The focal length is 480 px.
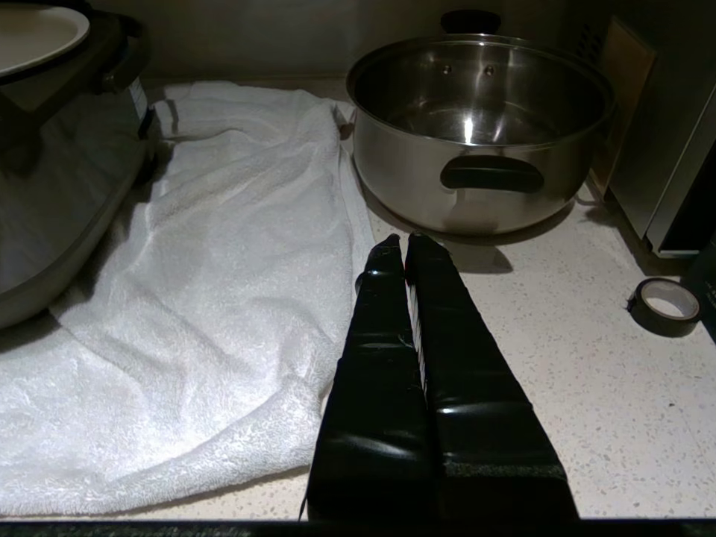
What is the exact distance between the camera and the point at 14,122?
11.86 inches

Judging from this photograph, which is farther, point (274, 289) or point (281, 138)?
point (281, 138)

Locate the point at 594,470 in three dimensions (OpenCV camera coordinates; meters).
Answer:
(0.149, 0.127, 0.297)

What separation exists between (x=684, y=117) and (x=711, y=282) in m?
0.132

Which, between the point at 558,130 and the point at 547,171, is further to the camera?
the point at 558,130

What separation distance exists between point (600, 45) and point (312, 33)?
1.116 ft

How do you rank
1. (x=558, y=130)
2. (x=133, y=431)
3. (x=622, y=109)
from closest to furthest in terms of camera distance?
(x=133, y=431), (x=622, y=109), (x=558, y=130)

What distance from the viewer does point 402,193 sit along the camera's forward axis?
1.425ft

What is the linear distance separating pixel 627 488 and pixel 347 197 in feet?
1.124

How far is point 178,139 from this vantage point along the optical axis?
0.567m

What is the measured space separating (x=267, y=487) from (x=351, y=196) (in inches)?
11.68

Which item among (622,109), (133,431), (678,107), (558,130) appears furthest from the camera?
(558,130)

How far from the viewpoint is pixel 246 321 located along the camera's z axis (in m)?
0.378

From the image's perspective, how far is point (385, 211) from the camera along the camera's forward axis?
1.586ft

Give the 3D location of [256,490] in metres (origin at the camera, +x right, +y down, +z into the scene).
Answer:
(-0.060, 0.133, 0.290)

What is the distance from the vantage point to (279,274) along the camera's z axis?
41.4 cm

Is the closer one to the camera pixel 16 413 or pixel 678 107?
pixel 16 413

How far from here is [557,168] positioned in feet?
1.277

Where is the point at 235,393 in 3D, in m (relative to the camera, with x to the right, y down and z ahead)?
(-0.084, 0.086, 0.333)

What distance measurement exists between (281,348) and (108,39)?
11.65 inches

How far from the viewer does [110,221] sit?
44.0 cm

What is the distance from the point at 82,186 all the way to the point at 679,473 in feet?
1.514

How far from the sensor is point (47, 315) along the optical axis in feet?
1.244
